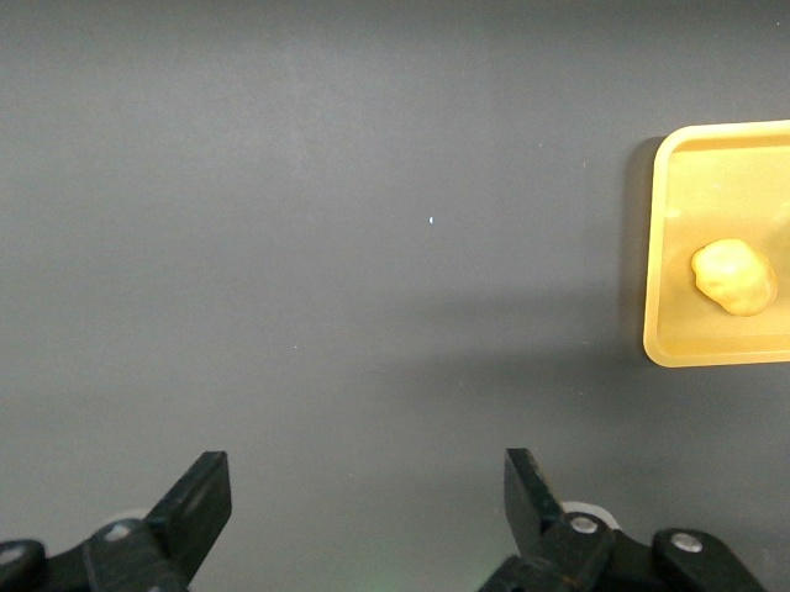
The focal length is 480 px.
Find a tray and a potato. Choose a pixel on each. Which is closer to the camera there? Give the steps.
Tray: pixel (690, 352), depth ≈ 55.2 cm
Potato: pixel (733, 276), depth ≈ 49.3 cm
Comparison: 49.3 < 55.2
Answer: potato
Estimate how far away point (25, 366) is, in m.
0.582
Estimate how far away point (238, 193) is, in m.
0.534
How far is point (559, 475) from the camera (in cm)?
61.0
